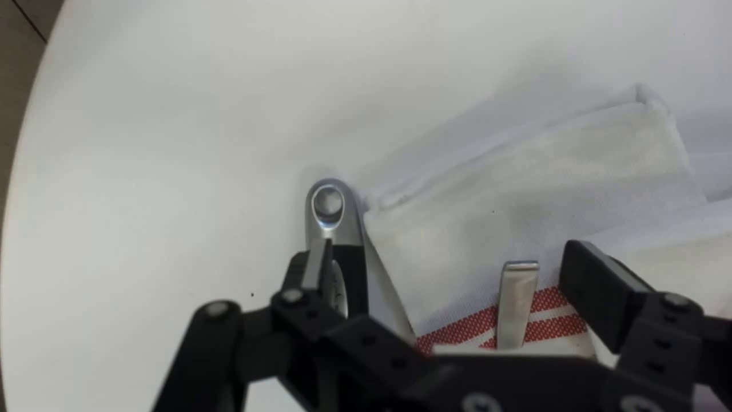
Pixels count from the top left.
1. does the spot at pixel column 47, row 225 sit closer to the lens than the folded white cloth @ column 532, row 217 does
No.
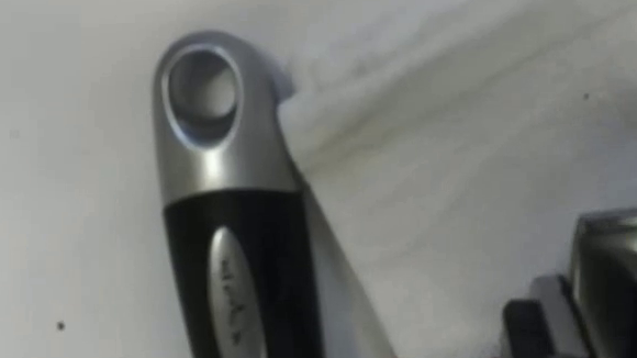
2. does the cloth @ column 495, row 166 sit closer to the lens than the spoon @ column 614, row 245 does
No.
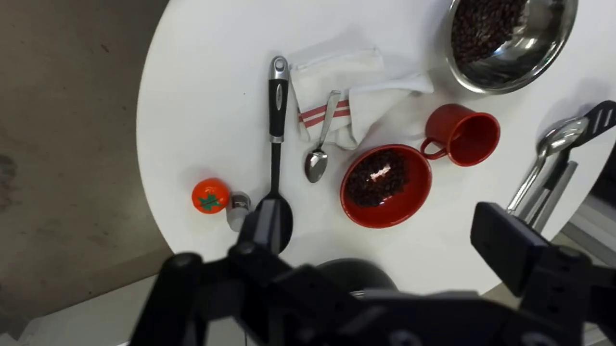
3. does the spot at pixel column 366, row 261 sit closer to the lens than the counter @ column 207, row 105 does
No.
